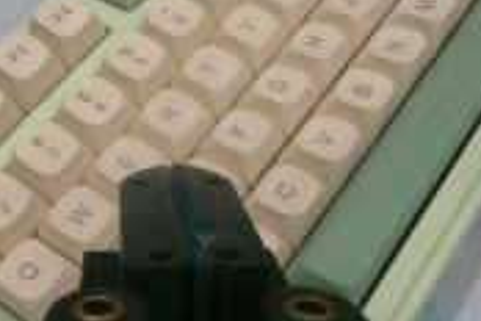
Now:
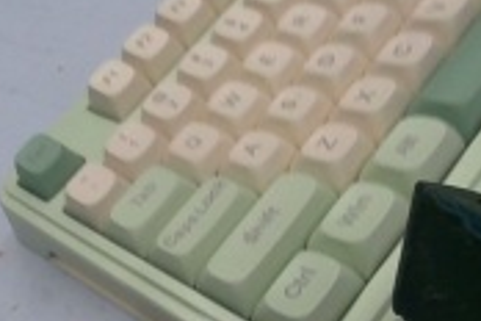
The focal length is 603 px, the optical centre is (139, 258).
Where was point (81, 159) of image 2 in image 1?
out of view
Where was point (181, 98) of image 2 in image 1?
[15, 199]
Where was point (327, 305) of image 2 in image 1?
out of view
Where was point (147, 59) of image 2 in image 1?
out of view
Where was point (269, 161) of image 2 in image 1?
out of view
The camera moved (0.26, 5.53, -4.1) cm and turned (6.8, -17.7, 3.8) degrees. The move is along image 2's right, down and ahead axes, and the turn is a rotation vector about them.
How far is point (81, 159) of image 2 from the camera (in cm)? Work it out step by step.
In image 1: out of view, so can't triangulate
Depth ~ 20.5 cm
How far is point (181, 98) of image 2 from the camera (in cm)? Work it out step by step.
In image 1: (15, 199)
Lens distortion: small
Without the rotation = (15, 199) rotated by (-6.8, 17.7, -3.8) degrees = (202, 274)
Shift in y = 274 - 98 = 176 px
Pixels from centre = 274 - 258 = 16 px
Depth = (focal length * move down - pixels from centre * move ahead) / shift = (603 * 5.53 - 16 * (-4.1)) / 176 = (3334.59 - (-65.6)) / 176 = 3400.19 / 176 = 19.3 cm
